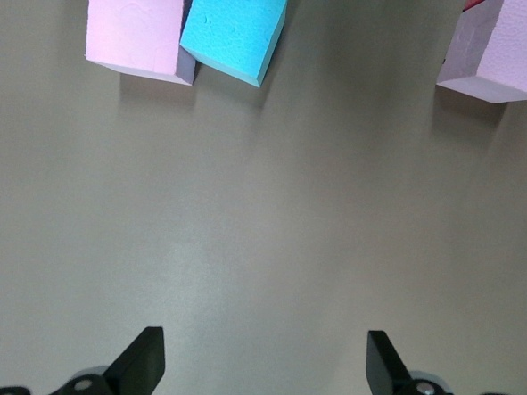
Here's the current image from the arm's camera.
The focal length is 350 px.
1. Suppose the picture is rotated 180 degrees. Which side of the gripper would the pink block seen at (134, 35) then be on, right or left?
Right.
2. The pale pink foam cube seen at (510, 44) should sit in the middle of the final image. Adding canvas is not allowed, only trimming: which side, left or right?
Left.
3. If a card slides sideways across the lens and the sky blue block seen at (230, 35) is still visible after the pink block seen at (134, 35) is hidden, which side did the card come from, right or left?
Left.
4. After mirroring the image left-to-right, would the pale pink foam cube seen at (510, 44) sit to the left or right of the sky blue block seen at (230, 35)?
Left.
